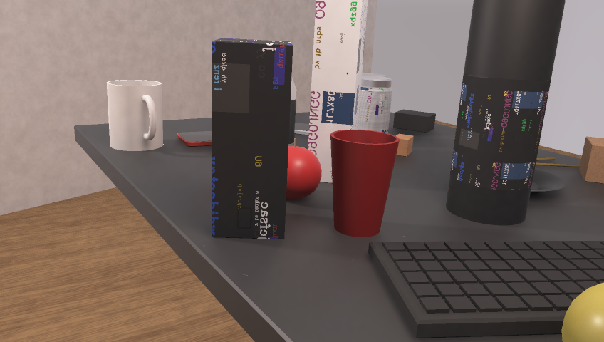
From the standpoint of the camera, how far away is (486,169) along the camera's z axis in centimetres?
54.2

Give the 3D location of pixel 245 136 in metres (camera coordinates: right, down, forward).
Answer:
(-0.050, -0.031, 0.459)

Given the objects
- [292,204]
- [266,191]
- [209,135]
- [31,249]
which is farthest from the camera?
[31,249]

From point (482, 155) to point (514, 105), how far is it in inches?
2.35

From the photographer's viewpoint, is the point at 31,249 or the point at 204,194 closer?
the point at 204,194

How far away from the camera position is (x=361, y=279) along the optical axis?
0.42 metres

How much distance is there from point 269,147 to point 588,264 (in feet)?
0.94

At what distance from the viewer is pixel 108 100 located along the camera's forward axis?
2.529 feet

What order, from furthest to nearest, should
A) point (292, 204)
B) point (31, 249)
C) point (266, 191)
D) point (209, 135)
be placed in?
1. point (31, 249)
2. point (209, 135)
3. point (292, 204)
4. point (266, 191)

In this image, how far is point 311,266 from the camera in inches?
17.26

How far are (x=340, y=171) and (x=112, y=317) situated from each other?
5.686 ft

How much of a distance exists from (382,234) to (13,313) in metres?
1.90

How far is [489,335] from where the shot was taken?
1.146 feet

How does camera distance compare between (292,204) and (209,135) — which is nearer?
(292,204)

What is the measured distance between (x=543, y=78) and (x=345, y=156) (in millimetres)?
220

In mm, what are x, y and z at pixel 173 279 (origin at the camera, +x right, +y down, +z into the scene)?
(-562, 475, 2252)

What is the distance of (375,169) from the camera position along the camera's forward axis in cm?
47.8

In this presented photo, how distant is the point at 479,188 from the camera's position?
1.804 feet

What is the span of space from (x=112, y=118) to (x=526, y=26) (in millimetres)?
573

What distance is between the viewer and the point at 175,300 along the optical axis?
208.9 cm

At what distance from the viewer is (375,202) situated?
49.3cm

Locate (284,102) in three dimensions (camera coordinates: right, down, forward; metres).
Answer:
(-0.015, -0.060, 0.452)
